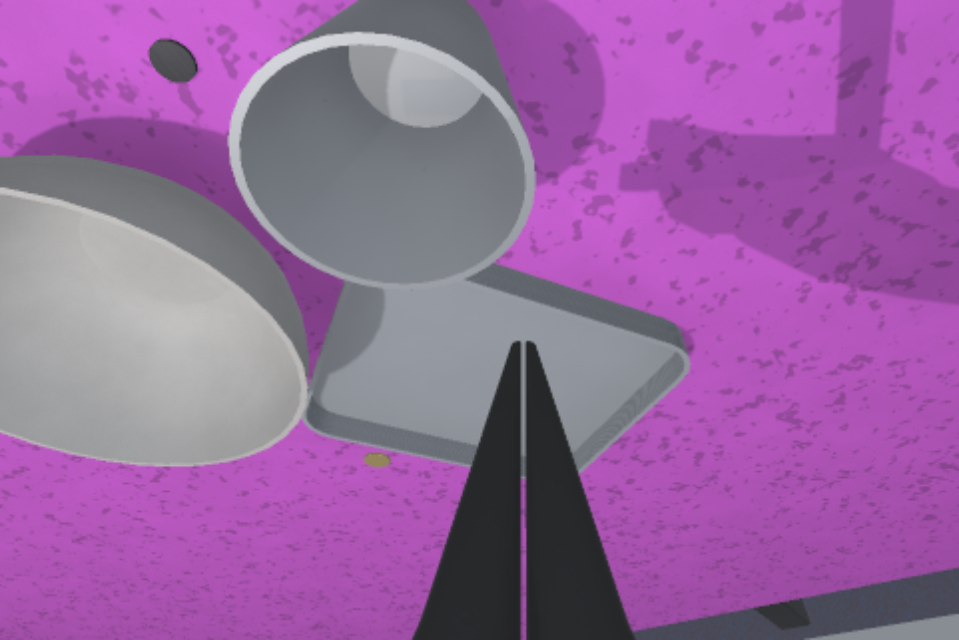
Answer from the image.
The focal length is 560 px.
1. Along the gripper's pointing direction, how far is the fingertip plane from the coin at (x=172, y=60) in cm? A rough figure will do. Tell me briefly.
About 15 centimeters along the axis.
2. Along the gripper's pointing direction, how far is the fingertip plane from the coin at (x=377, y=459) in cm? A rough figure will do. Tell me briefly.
About 17 centimeters along the axis.
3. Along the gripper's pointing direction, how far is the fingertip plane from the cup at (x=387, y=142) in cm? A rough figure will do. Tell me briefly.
About 14 centimeters along the axis.
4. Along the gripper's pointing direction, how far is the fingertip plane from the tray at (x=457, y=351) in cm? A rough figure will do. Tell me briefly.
About 16 centimeters along the axis.
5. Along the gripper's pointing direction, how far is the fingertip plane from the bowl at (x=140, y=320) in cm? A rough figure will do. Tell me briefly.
About 15 centimeters along the axis.
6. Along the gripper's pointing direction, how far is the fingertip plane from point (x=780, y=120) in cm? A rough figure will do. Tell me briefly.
About 16 centimeters along the axis.
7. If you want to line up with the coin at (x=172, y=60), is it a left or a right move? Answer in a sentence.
I'd say left.
